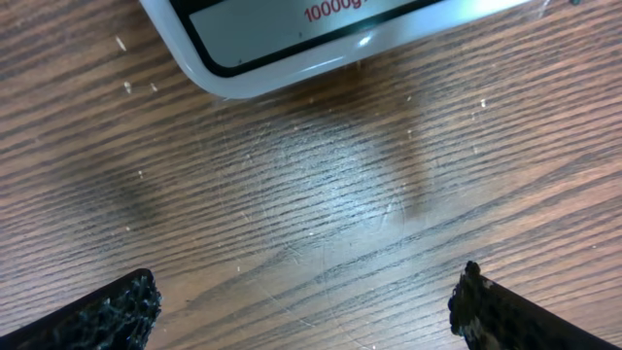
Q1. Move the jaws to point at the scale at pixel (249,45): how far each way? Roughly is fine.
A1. 12mm left, 68mm up

